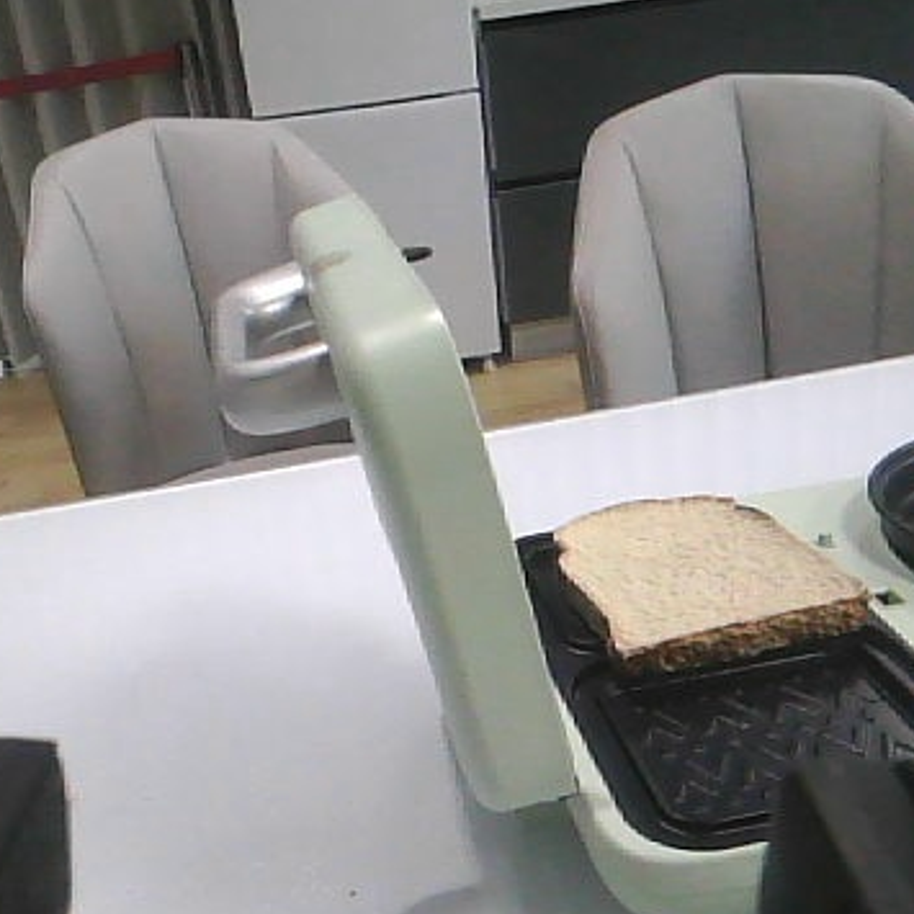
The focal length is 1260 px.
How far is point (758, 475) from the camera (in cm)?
80.7
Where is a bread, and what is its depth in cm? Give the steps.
Pixel: (699, 580)
Opposite edges: (577, 600), (820, 554)
Apparent size = sqrt((820 - 577)**2 + (600 - 554)**2) = 247 px
Actual size ~ 10.5 cm
Depth = focal length * actual size / apparent size = 1260 * 10.5 / 247 = 53.6 cm
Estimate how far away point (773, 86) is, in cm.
139.9
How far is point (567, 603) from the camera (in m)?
0.555
